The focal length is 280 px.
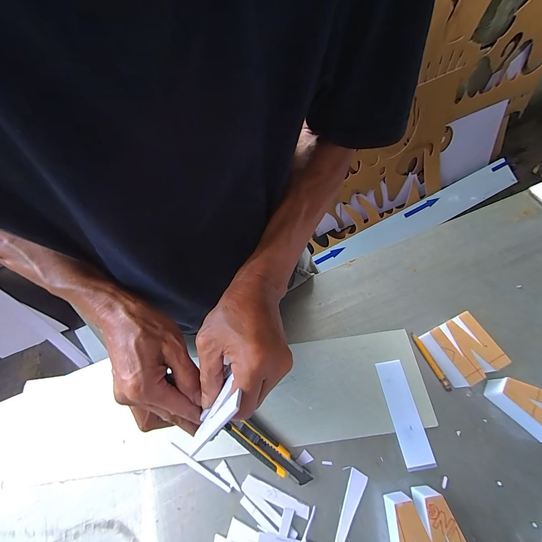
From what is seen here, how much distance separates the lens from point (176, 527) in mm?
354

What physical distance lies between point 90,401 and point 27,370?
111.1 cm

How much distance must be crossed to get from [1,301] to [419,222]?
1804 millimetres

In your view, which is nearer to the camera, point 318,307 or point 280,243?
point 280,243

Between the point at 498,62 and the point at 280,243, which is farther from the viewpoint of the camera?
the point at 498,62

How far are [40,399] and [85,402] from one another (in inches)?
2.86

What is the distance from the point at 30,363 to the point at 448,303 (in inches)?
62.08

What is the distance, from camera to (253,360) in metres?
0.208

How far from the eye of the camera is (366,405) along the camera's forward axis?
1.310ft

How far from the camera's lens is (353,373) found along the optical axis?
42.0 cm

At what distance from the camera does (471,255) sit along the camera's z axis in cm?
49.6

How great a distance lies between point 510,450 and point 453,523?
5.66 inches

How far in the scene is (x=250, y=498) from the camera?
36.0 centimetres

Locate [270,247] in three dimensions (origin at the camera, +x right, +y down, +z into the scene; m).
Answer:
(-0.001, -0.023, 0.274)

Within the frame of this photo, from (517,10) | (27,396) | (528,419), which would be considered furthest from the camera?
(517,10)

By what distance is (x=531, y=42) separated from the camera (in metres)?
1.088

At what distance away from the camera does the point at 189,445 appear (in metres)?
0.385

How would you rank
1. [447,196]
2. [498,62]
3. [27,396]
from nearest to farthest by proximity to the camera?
1. [27,396]
2. [498,62]
3. [447,196]

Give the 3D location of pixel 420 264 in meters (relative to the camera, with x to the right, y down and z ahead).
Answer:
(0.265, -0.012, 0.491)

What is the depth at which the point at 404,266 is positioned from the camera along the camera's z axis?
493 millimetres

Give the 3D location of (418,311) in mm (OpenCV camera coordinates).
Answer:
(244, 68, 457)

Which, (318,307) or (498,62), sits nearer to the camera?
(318,307)

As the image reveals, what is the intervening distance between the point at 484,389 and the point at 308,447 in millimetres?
266
